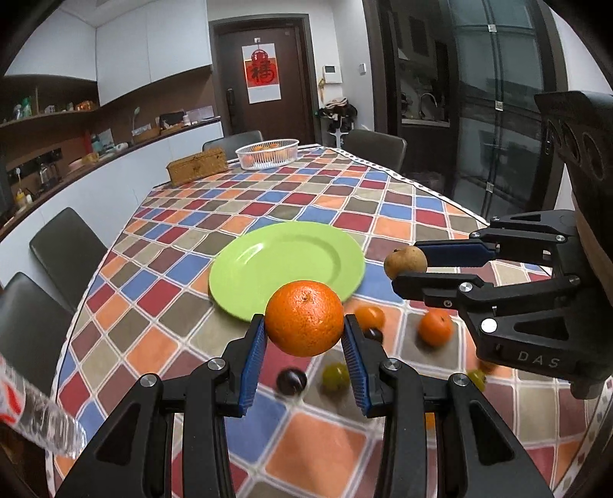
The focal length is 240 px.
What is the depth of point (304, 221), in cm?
41.1
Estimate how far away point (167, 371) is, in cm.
21.5
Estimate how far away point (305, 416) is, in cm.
17.5
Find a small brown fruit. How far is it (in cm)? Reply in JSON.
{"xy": [409, 258], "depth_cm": 13.4}
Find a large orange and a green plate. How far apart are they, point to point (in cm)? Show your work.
Large orange: pixel (303, 317), depth ≈ 10.4 cm
Green plate: pixel (271, 256), depth ≈ 36.3 cm
Gap across the image ≈ 5.9 cm
Depth gap = 36.3 - 10.4 = 25.9 cm
Total distance = sqrt(gap across the image^2 + depth gap^2) = sqrt(5.9^2 + 25.9^2) = 26.6 cm
